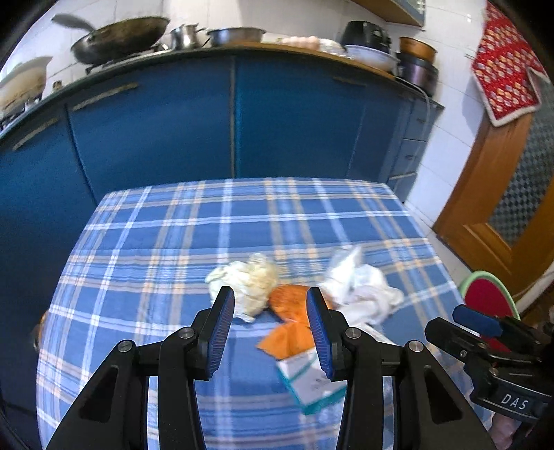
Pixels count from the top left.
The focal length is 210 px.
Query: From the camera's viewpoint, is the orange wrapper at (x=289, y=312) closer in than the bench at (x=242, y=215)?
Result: Yep
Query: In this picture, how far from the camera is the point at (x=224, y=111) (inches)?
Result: 16.6 inches
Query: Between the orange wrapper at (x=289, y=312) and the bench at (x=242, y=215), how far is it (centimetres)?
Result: 15.8 centimetres
